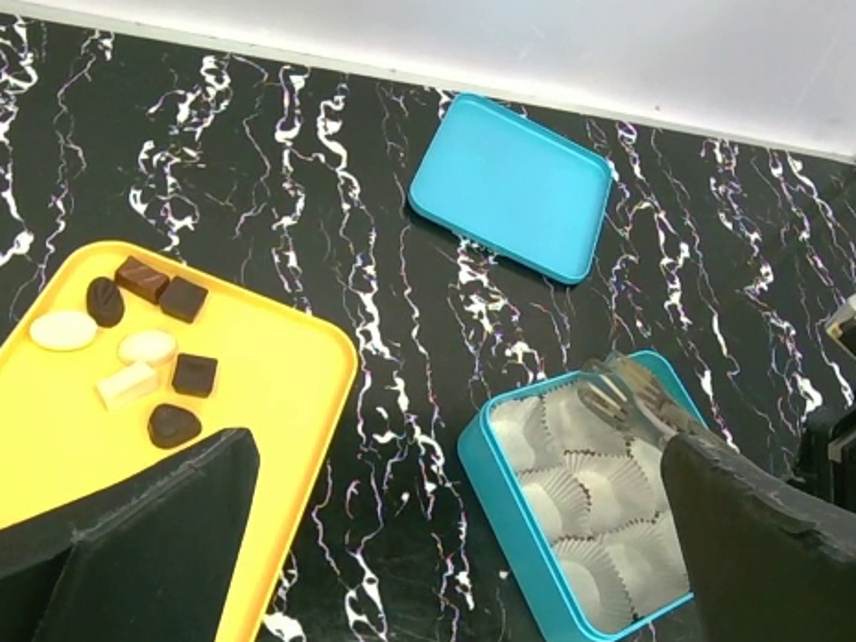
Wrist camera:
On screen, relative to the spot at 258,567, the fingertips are higher.
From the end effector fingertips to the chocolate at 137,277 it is 0.444 meters.
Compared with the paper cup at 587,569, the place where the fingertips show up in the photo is higher.
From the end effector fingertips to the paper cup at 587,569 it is 0.401 meters.
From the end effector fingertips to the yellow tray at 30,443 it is 0.409 meters.
